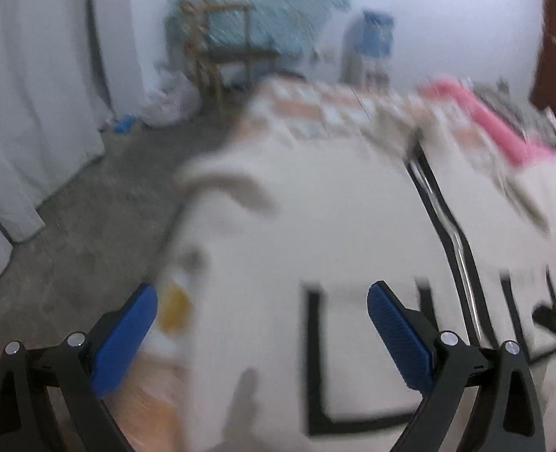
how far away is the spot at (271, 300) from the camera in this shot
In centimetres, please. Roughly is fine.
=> 20 cm.
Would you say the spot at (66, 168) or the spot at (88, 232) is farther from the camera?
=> The spot at (66, 168).
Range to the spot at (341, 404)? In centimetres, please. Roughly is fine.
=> 14 cm.
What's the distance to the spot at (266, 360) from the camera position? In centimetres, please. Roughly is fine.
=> 17 cm.
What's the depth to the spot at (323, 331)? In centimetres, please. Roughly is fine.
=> 18 cm.
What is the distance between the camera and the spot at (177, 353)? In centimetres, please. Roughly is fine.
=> 17 cm.
